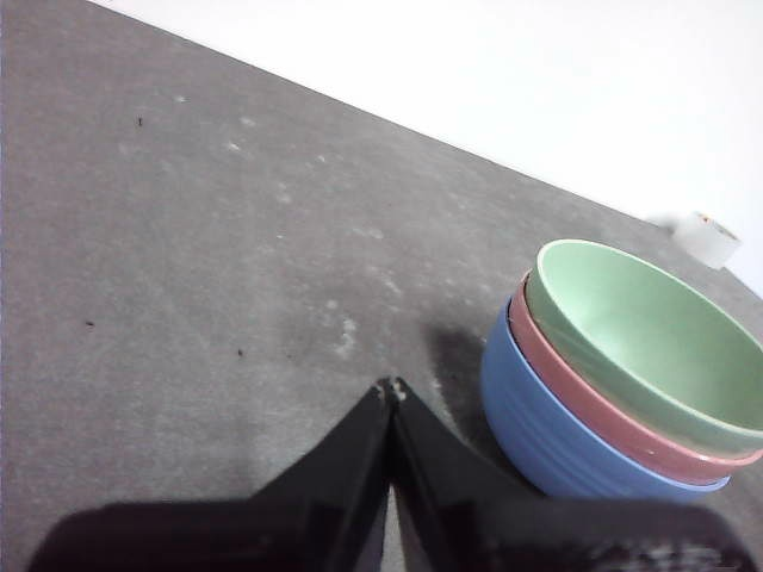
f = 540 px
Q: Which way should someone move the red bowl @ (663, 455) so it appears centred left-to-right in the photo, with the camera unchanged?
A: left
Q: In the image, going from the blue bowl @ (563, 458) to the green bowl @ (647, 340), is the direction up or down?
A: up
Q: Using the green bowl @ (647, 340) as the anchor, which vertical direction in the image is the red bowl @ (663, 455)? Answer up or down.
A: down
